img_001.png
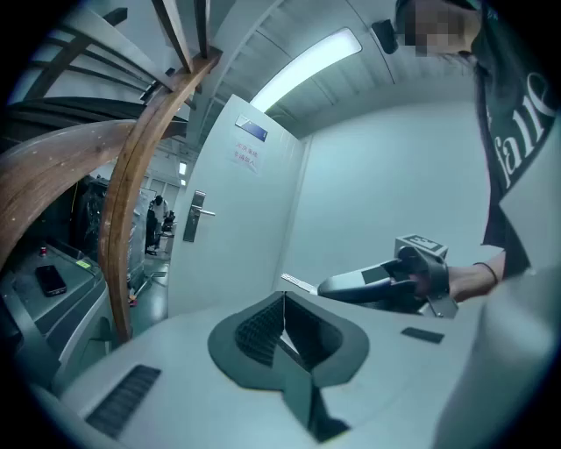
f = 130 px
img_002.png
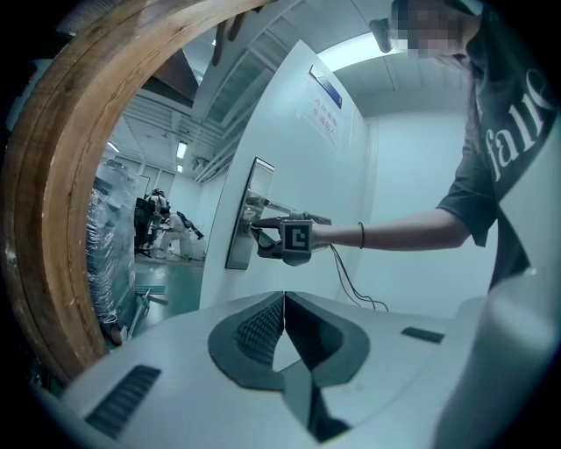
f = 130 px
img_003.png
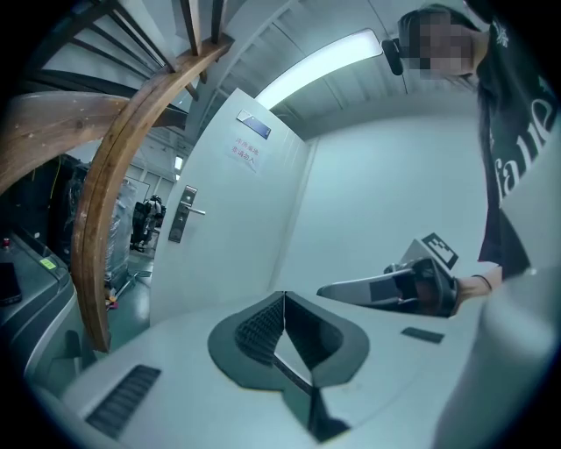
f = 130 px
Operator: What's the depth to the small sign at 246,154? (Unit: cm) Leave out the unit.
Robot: 87.0
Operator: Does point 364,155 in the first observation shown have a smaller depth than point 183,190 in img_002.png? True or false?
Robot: true
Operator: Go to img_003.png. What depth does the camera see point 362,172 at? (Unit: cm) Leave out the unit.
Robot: 86.7
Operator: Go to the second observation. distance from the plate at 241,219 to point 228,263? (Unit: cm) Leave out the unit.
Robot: 12.2
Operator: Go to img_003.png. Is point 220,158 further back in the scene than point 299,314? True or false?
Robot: true
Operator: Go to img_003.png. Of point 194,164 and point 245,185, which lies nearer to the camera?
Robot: point 194,164
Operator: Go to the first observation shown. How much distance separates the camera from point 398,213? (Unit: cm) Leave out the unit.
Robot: 66.7
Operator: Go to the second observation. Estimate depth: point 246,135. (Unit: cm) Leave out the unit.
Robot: 29.7
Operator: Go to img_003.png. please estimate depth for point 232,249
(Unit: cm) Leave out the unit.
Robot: 90.1
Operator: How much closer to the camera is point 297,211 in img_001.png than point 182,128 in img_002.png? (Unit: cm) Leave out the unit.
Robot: 78.0
